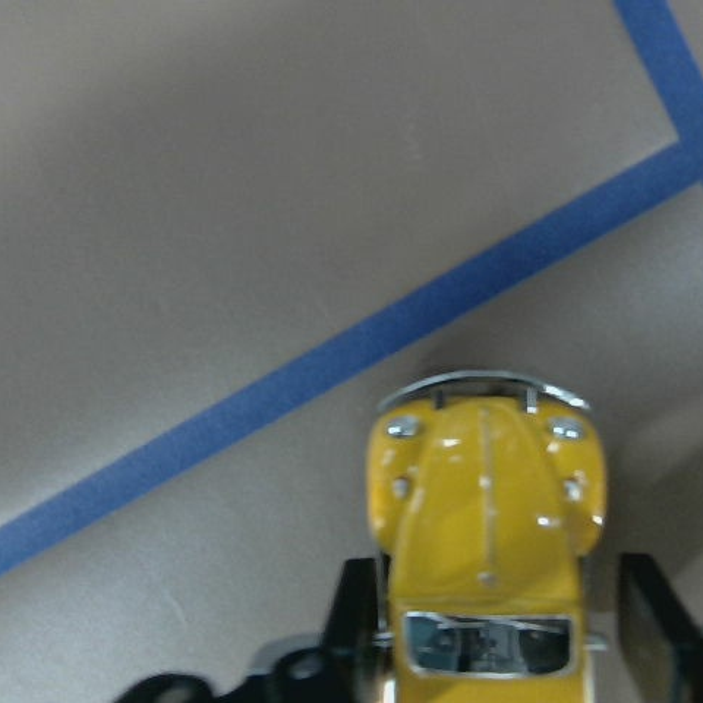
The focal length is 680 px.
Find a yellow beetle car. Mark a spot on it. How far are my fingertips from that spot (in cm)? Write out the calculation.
Where the fingertips would meet: pixel (498, 597), depth ~ 16.0 cm
Yellow beetle car: pixel (486, 465), depth ~ 13.9 cm
Forward = object depth - fingertip depth = 13.9 - 16.0 = -2.1 cm
Right of the fingertips ~ -0.4 cm
Down from the fingertips ~ -3.5 cm
Total distance = sqrt(forward**2 + right**2 + down**2) = sqrt((-2.1)**2 + (-0.4)**2 + (-3.5)**2) = 4.1 cm
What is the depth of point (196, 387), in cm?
16.2
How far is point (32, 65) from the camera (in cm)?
15.3
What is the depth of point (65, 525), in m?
0.168
